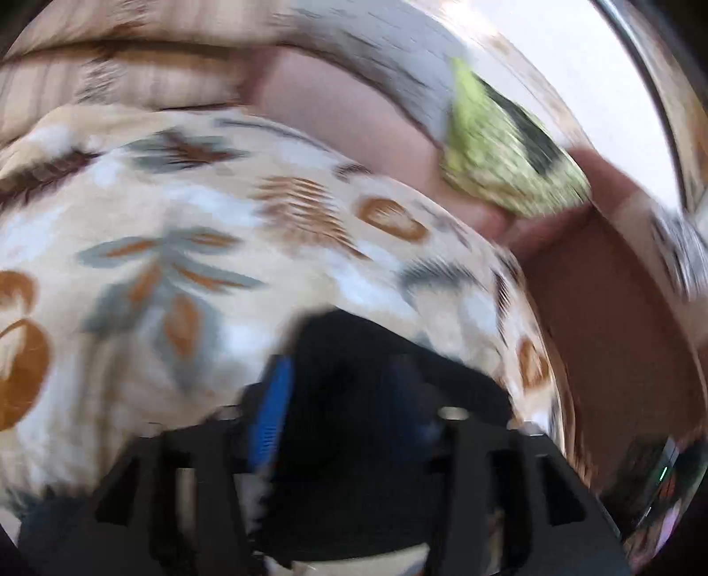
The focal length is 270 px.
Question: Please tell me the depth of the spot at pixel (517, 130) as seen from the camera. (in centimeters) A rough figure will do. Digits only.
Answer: 47

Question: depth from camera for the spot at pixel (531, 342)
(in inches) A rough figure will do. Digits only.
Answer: 17

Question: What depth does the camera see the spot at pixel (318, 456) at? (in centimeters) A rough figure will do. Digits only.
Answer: 14

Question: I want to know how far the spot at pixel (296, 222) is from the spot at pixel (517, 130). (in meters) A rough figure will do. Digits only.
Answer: 0.59

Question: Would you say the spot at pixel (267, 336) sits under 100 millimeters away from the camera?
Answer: no

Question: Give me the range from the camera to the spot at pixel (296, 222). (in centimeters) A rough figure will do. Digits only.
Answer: 28

